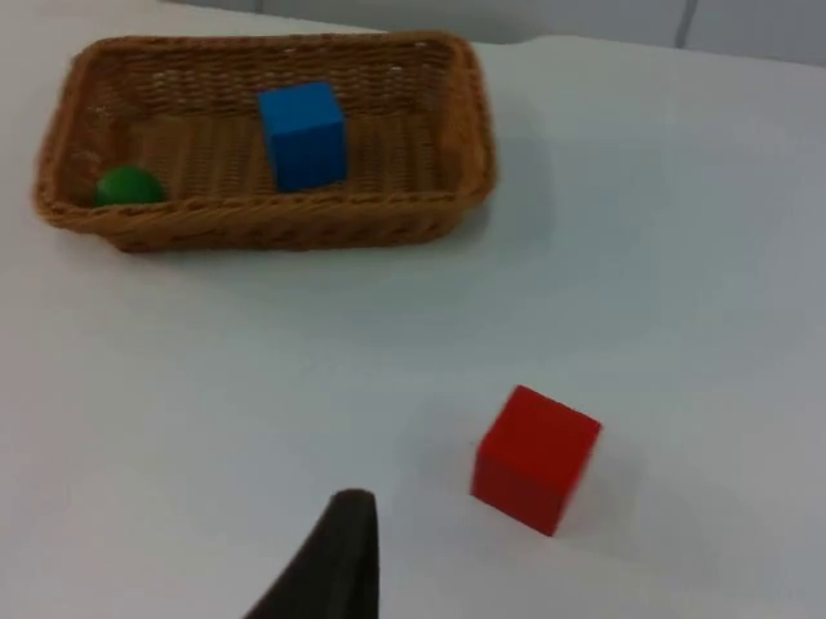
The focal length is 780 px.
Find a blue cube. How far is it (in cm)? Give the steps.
Position in the image: (302, 116)
Edges: (296, 86), (315, 185)
Span in the image = sqrt((315 - 296)^2 + (185 - 86)^2) = 101 px
Actual span ≈ 6.7 cm
Distance = focal length * actual span / span in the image = 780 * 6.7 / 101 = 51.7 cm
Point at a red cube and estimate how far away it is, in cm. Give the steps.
Position in the image: (532, 457)
Edges: (505, 513), (557, 403)
Span in the image = sqrt((557 - 505)^2 + (513 - 403)^2) = 122 px
Actual span ≈ 6.4 cm
Distance = focal length * actual span / span in the image = 780 * 6.4 / 122 = 40.9 cm
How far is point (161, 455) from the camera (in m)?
0.440
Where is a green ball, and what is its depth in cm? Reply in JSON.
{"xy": [127, 183], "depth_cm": 50.5}
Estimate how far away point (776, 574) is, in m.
0.395
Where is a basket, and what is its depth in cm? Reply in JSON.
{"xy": [164, 106], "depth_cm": 61.6}
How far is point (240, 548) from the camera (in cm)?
40.5
